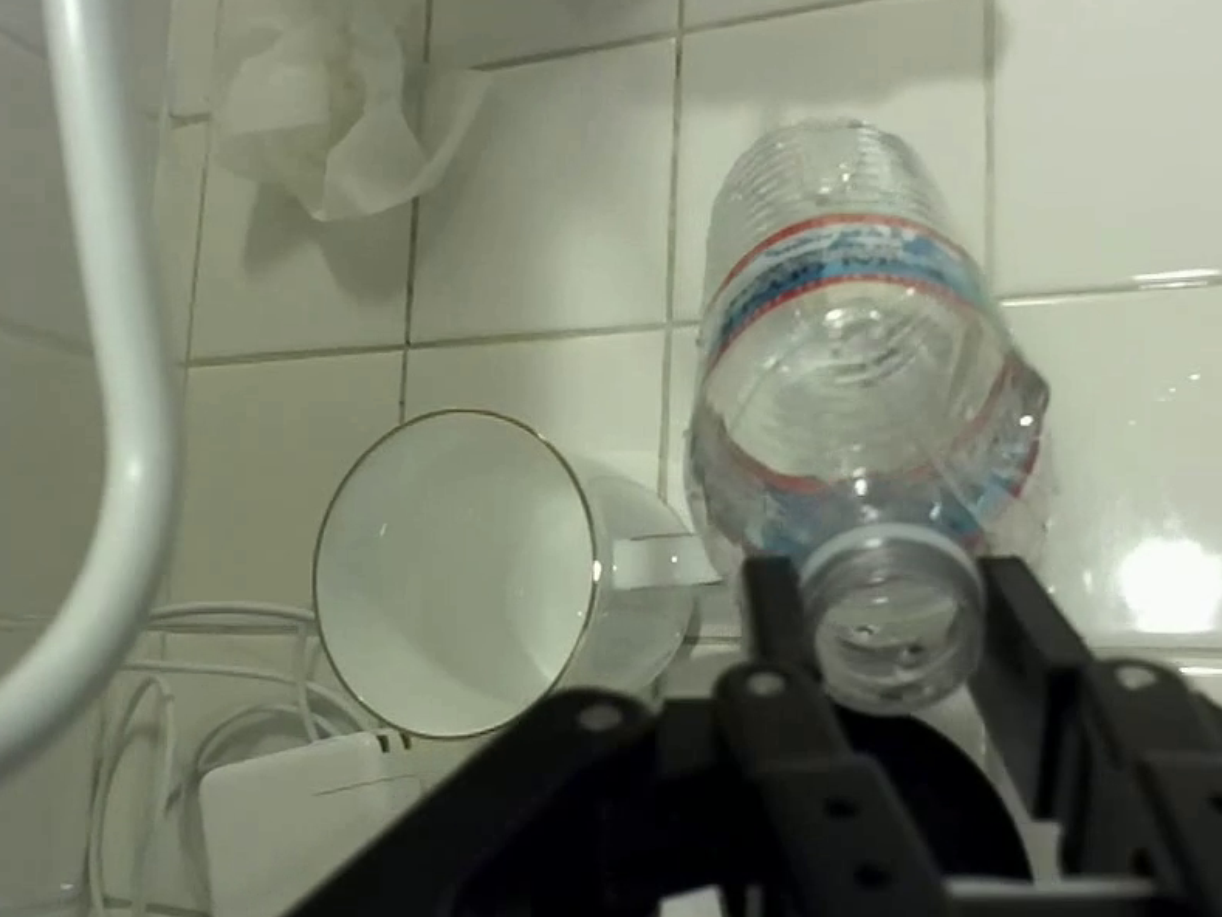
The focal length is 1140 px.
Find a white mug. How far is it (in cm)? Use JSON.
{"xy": [511, 563], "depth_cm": 37.9}
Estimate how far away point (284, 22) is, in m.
0.49
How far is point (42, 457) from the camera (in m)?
0.43
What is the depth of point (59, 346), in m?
0.44
